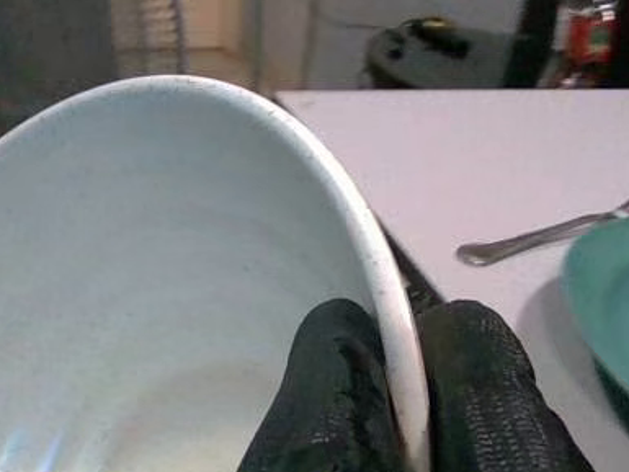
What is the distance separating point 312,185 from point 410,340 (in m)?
0.03

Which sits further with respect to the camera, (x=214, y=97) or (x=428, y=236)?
(x=428, y=236)

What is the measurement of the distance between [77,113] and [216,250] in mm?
37

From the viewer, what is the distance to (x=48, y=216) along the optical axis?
14.6 centimetres

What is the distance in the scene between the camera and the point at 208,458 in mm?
138

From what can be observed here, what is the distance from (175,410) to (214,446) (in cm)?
1.4

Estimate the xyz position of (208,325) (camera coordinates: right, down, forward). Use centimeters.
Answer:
(-2.3, 1.9, 14.3)

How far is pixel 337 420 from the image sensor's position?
63mm

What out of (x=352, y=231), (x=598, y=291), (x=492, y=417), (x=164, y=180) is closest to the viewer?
(x=492, y=417)

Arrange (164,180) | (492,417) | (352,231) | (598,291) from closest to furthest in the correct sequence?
(492,417)
(352,231)
(164,180)
(598,291)

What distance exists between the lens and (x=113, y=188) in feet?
0.46

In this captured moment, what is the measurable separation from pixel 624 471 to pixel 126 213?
0.24m

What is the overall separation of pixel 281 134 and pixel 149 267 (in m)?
0.06

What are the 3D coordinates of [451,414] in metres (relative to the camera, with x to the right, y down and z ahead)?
(0.014, 0.018, 0.067)

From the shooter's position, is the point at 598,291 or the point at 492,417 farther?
the point at 598,291

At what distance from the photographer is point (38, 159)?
14.1 cm

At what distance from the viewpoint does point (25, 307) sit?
6.04 inches

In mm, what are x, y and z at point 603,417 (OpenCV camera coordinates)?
(135, 85, 300)

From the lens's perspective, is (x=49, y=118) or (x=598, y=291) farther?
(x=598, y=291)

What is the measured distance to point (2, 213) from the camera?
0.15 metres

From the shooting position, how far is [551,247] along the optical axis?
1.431 ft

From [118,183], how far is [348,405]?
91 millimetres

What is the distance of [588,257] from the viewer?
1.203ft
